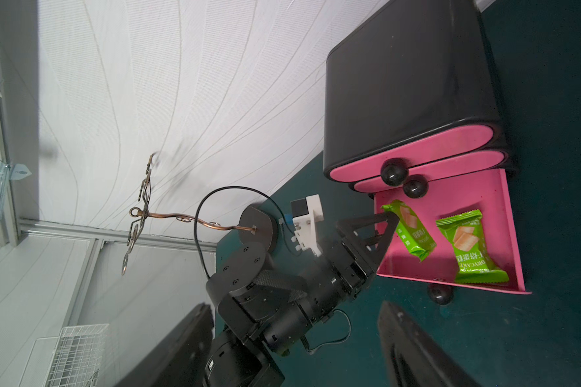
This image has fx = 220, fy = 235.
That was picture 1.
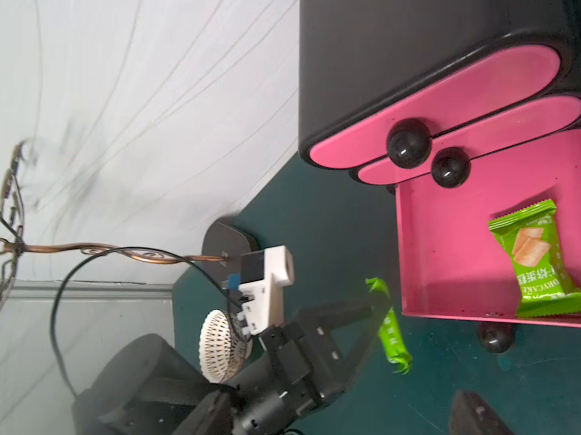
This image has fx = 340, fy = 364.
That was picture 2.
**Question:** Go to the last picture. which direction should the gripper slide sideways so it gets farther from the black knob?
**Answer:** left

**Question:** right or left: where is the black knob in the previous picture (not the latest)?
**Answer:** right

